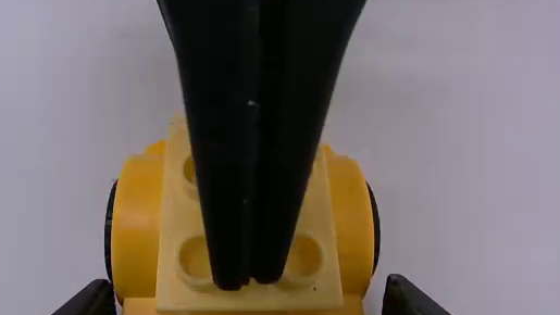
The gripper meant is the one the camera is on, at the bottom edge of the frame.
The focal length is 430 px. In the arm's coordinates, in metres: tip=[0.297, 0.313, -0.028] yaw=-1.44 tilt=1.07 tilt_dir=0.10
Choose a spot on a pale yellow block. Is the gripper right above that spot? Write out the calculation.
Pale yellow block: at (249, 302)
Going straight down, the gripper lands at: (247, 304)
Error right in the picture ≈ -0.001 m
Error up in the picture ≈ -0.006 m
Picture right, in the arm's axes = (cos(yaw), sin(yaw)) = (cos(-1.44), sin(-1.44)) = (0.130, -0.991)
Picture up, in the arm's axes = (-sin(yaw), cos(yaw)) = (0.991, 0.130)
Move = error right × picture right + error up × picture up = -0.001 × (0.130, -0.991) + (-0.006) × (0.991, 0.130) = (-0.006, 0.000) m
New position = tip + move = (0.297, 0.313) + (-0.006, 0.000) = (0.291, 0.313) m
Length of the move = √((-0.006)² + 0.000²) = 0.006 m
Lined up (within 0.02 m)? 0.006 < 0.02, so yes
